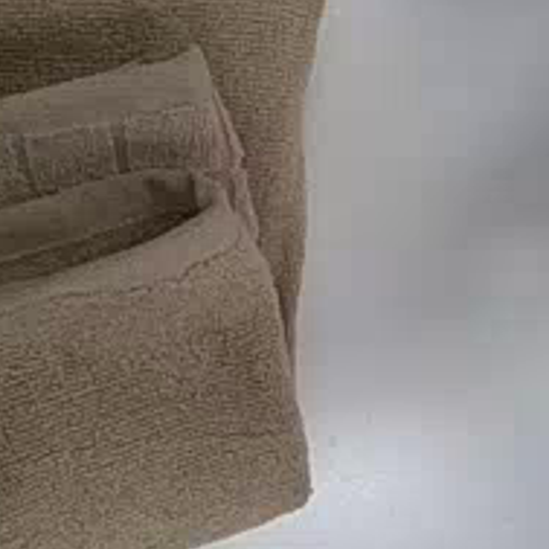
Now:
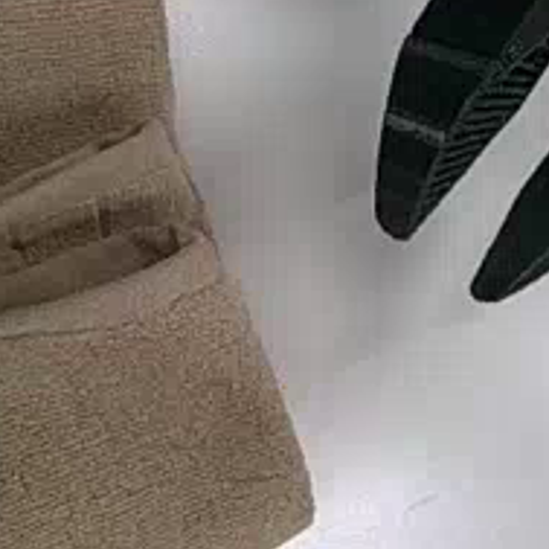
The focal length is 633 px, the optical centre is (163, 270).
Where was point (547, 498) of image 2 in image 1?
out of view
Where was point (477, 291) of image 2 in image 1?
moved
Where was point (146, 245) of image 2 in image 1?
moved
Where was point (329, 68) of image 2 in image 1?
[520, 84]
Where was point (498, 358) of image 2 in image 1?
out of view
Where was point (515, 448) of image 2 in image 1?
out of view
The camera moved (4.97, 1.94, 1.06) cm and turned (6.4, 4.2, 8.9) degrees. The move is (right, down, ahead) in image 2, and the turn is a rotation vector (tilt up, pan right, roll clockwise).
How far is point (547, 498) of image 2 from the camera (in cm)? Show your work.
In image 1: out of view, so can't triangulate
Depth by eye ~ 36.6 cm
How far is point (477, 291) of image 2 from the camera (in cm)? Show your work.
In image 1: it moved, so can't triangulate
Depth by eye ~ 26.4 cm
